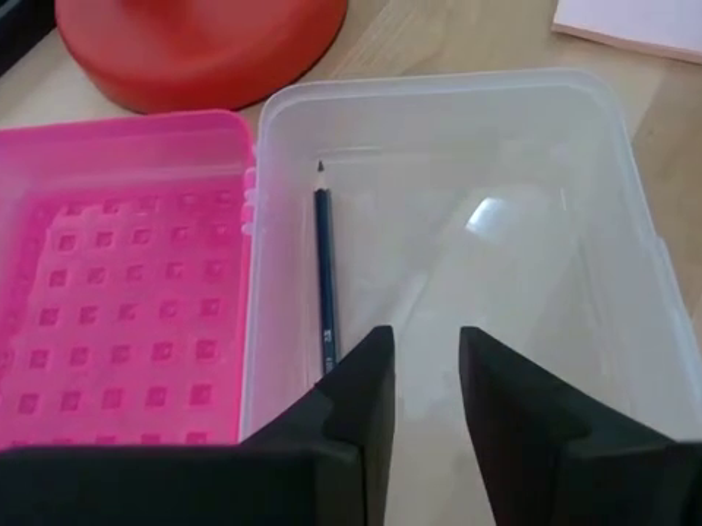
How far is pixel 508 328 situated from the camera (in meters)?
0.171

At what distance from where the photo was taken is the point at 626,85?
0.680 ft

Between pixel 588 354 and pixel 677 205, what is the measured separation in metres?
0.076

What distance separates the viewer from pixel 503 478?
76mm

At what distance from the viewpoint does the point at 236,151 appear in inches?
8.08

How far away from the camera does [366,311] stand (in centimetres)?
18.0

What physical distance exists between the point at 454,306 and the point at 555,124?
85 millimetres

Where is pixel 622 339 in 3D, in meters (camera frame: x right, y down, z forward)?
(0.098, 0.028, 0.164)

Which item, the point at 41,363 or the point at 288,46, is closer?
the point at 41,363

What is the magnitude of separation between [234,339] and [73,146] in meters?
0.110

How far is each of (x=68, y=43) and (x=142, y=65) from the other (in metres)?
0.047

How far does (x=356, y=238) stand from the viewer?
192 mm

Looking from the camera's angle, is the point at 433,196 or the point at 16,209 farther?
the point at 16,209

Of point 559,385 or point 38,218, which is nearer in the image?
point 559,385

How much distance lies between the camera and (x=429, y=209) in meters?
0.193

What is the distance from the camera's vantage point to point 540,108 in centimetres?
18.3

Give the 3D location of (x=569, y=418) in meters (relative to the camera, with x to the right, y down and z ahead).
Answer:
(0.030, 0.021, 0.062)
